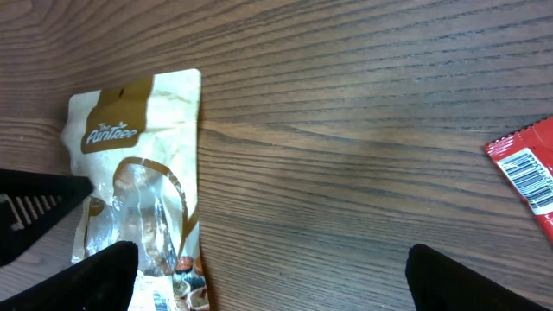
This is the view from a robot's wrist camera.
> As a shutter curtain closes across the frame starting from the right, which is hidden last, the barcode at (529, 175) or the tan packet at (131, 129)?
the tan packet
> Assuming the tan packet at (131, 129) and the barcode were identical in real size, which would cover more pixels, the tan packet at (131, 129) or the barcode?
the barcode
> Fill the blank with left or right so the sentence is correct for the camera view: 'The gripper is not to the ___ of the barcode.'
right
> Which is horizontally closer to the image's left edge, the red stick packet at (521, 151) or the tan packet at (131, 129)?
the tan packet
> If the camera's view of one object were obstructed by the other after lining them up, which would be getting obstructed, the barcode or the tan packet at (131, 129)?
the tan packet
